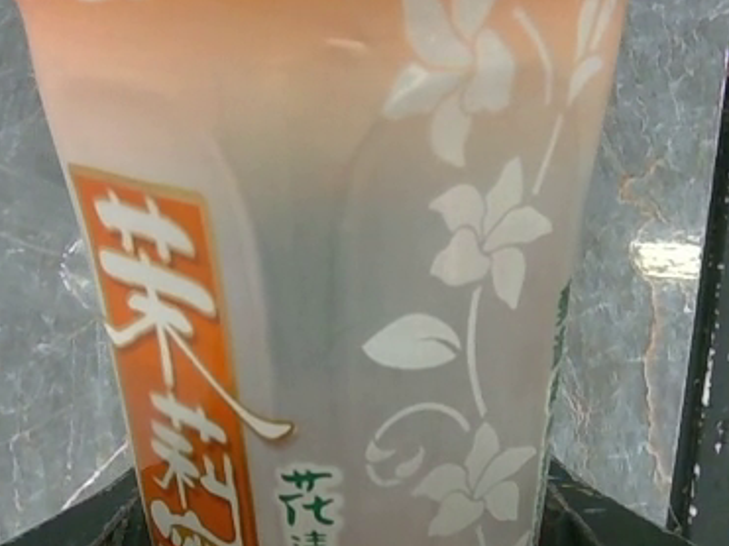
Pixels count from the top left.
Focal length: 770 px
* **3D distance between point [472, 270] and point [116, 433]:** 41.8cm.
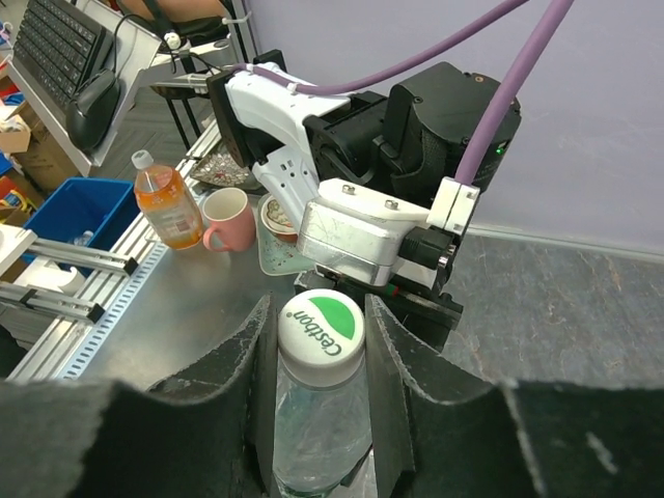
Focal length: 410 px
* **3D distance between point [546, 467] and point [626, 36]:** 64.5cm.
